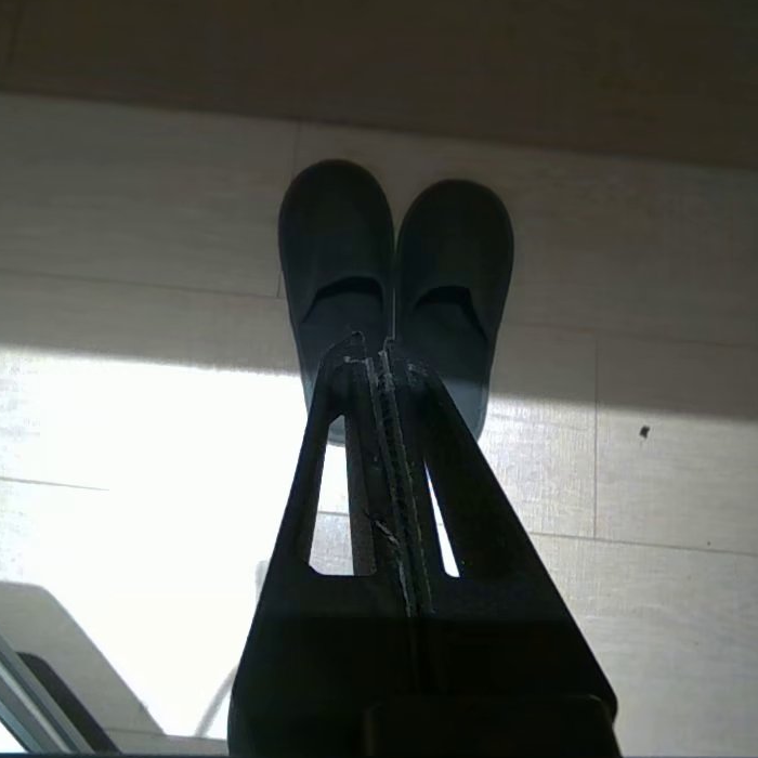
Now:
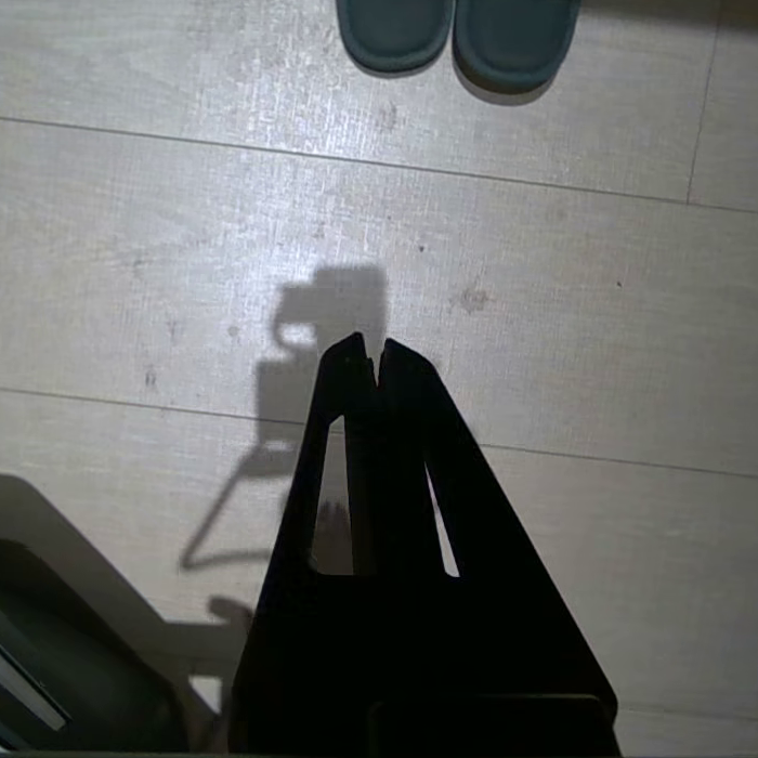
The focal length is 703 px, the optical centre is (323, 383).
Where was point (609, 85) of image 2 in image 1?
[519, 448]
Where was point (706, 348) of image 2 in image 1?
[631, 664]
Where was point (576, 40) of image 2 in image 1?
[489, 416]
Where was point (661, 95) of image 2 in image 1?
[560, 455]
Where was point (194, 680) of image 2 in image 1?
out of view
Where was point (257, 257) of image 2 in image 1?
[240, 593]
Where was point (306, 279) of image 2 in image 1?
hidden
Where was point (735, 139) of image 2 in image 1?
[624, 487]
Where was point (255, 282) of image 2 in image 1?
[238, 615]
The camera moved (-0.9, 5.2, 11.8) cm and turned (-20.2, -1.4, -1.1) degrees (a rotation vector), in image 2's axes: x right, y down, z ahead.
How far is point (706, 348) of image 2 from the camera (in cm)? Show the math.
Match in image 1: (631, 664)
Lens distortion: small
Corrected for the turn = (631, 664) rotated by (20.2, 1.4, 1.1) degrees = (626, 409)
Parallax in x = 626 - 706 = -80 px
Pixels from centre = 626 - 323 = 303 px
Depth = (focal length · move right - pixels from centre · move ahead) / parallax = (703 · (-0.9) - 303 · 11.8) / (-80) = (-632.7 - 3575.4) / (-80) = -4208.1 / (-80) = 52.6 cm
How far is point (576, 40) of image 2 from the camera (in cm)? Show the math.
Match in image 1: (489, 416)
Lens distortion: small
Corrected for the turn = (489, 416) rotated by (20.2, 1.4, 1.1) degrees = (517, 164)
Parallax in y = 164 - 40 = 124 px
Pixels from centre = 164 - 383 = -219 px
Depth = (focal length · move down - pixels from centre · move ahead) / parallax = (703 · 5.2 - (-219) · 11.8) / 124 = (3655.6 - (-2584.2)) / 124 = 6239.8 / 124 = 50.3 cm
